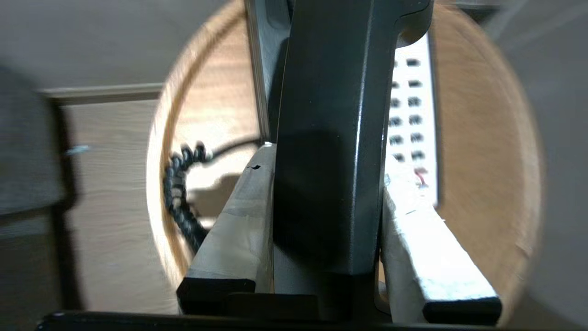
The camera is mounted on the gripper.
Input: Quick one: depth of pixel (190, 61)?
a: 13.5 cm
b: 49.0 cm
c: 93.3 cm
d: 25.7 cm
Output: d
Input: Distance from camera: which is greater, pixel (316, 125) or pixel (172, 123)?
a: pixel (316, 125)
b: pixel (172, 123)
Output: b
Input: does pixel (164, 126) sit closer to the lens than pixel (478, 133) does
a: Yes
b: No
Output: a
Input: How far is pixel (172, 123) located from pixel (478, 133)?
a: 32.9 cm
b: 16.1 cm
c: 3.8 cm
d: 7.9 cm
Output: a
